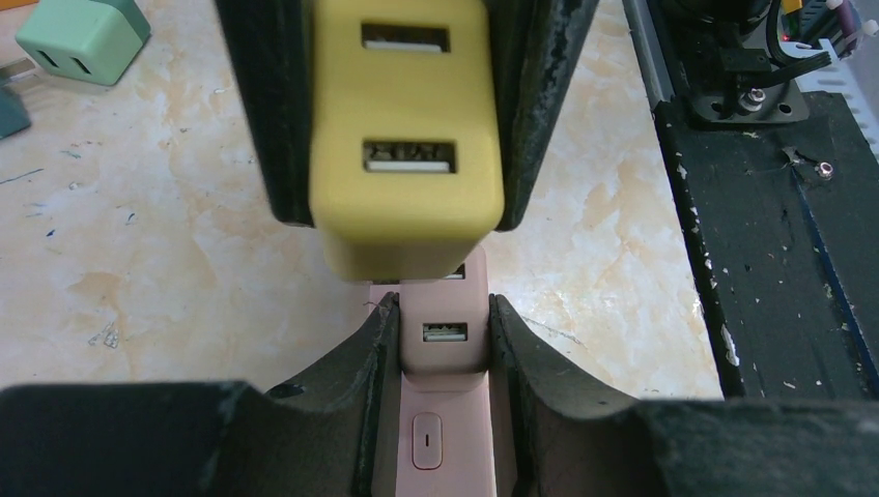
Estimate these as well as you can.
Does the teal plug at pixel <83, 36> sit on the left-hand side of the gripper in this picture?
Yep
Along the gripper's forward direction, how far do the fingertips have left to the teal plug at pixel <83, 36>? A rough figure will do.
141 mm
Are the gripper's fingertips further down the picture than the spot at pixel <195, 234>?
Yep
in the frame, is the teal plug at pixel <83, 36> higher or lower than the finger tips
Higher
